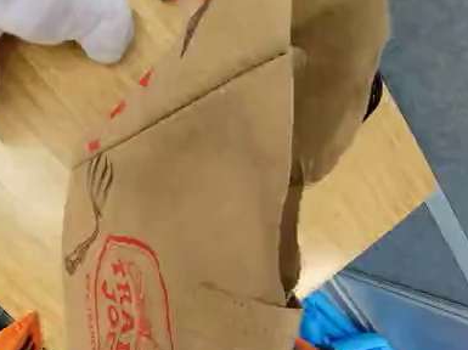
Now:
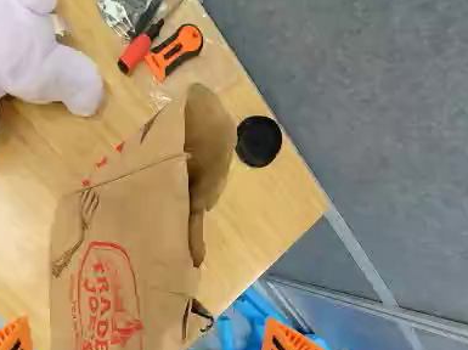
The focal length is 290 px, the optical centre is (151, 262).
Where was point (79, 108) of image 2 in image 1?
[100, 50]
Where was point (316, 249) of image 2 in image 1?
[399, 240]
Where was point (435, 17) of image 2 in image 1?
out of view
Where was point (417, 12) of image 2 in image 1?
out of view
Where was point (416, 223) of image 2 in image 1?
out of view
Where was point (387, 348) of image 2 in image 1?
out of view
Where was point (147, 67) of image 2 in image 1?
out of view
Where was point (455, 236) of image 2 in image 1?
out of view
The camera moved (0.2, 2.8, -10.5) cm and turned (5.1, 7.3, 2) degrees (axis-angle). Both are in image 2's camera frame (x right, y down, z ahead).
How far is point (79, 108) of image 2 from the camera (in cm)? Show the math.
Same point in image 1: (100, 50)
Lens distortion: small
Without the rotation = (100, 50) rotated by (-5.1, -7.3, -2) degrees = (58, 84)
Disparity in y = 84 - 108 = -24 px
Pixels from centre = 84 - 262 = -178 px
Depth = (focal length * move down - pixels from centre * move ahead) / disparity = (290 * 2.8 - (-178) * (-10.5)) / (-24) = (812 - 1869) / (-24) = -1057 / (-24) = 44.0 cm
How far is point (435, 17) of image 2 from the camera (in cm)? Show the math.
Same point in image 1: out of view, so can't triangulate
Depth by eye ~ 30.5 cm
